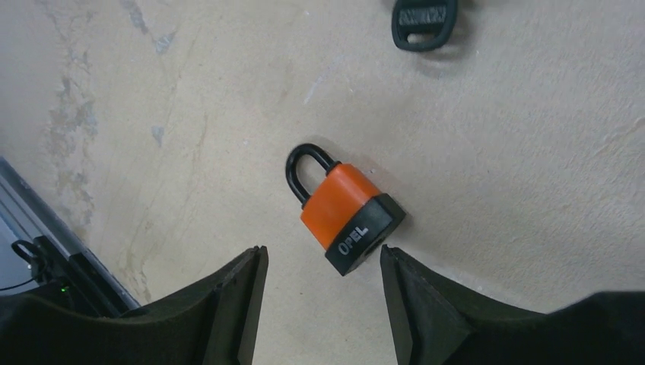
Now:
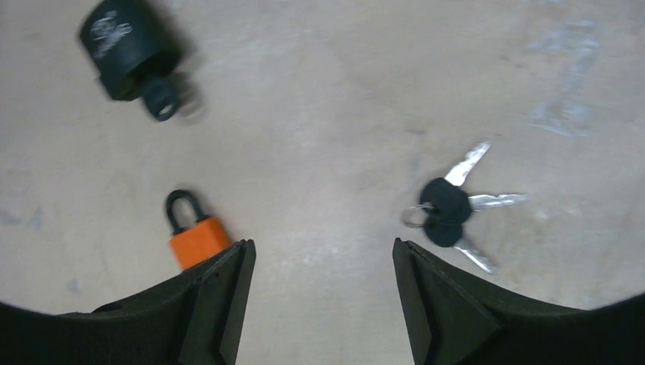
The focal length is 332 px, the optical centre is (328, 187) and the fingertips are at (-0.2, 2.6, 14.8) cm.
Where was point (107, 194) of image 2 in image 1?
[254, 73]
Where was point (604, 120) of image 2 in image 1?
out of view
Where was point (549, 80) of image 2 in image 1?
out of view
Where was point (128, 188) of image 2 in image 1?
[283, 86]
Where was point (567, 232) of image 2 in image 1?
out of view
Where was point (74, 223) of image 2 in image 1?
[198, 76]
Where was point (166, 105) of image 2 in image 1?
[423, 32]
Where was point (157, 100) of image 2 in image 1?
[418, 18]
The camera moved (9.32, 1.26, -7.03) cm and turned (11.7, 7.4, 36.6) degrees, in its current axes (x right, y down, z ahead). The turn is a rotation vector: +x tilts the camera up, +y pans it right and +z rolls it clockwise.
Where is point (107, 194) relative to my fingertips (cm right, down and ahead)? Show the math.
Same point in image 1: (254, 73)
Lens distortion: small
Without the rotation = (254, 73) rotated by (-11.7, -7.4, -36.6) degrees = (179, 217)
Disparity in x = 179 - 107 = 72 px
Pixels from centre = 179 - 328 = -149 px
Depth = (focal length × move right - pixels from centre × move ahead) / disparity = (332 × 9.32 - (-149) × (-7.03)) / 72 = (3094.24 - 1047.47) / 72 = 2046.77 / 72 = 28.4 cm
Right of the camera ≈ -19.2 cm
Down from the camera ≈ 0.6 cm
From the fingertips = (right, down, depth) - fingertips = (-19.2, 0.6, 28.4) - (-0.2, 2.6, 14.8) = (-19.0, -2.0, 13.6) cm
Between the fingers? no
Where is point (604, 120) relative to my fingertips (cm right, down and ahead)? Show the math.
Same point in image 1: out of view, so can't triangulate
Estimated depth ≈ 17.4 cm
Right of the camera ≈ 14.7 cm
Down from the camera ≈ -3.5 cm
From the fingertips = (right, down, depth) - fingertips = (14.7, -3.5, 17.4) - (-0.2, 2.6, 14.8) = (14.9, -6.1, 2.6) cm
Between the fingers? no
